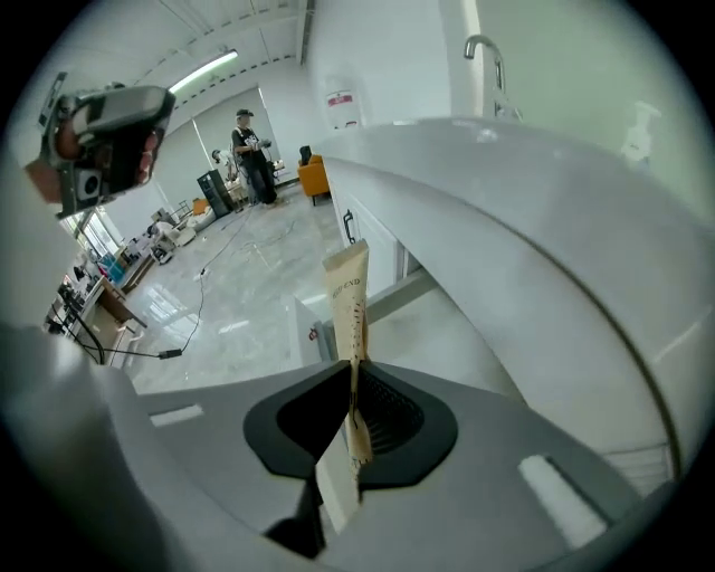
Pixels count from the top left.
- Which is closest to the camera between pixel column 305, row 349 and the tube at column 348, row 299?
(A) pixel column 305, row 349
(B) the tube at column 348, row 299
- B
